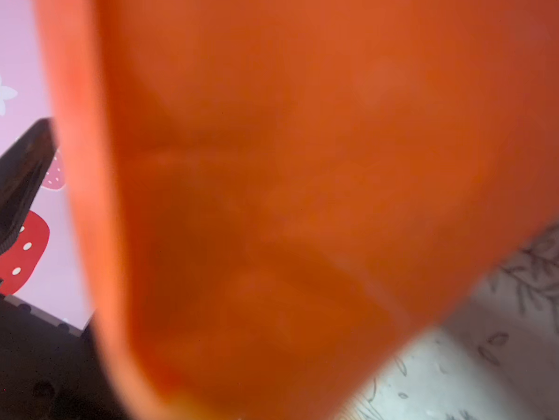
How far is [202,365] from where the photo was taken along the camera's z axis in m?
0.10

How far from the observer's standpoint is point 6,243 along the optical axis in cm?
10.6

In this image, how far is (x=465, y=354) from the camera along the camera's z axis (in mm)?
91

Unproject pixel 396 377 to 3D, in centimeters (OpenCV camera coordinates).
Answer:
(3.7, 5.1, 11.2)

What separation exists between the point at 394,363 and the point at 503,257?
0.169 ft

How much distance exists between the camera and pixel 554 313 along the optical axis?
0.07 meters

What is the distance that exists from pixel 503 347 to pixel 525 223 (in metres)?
0.03

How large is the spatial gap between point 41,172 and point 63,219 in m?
0.53

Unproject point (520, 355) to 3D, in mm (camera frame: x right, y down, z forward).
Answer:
(53, 30, 80)

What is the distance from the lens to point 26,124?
0.47 meters

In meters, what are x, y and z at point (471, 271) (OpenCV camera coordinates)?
(0.045, 0.014, 0.083)

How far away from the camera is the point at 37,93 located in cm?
46.9

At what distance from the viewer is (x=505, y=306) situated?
8.0cm

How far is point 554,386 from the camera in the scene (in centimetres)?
7.5

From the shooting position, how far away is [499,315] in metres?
0.08
